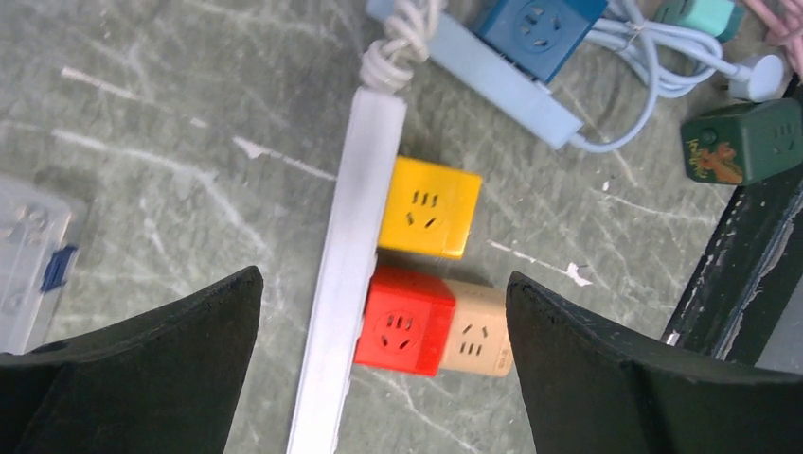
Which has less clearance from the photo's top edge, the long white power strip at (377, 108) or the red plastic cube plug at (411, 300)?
the long white power strip

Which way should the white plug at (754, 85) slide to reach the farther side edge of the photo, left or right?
left

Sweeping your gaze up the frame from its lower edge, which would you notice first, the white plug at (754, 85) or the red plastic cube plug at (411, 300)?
the red plastic cube plug

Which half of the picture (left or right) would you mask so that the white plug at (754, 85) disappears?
right

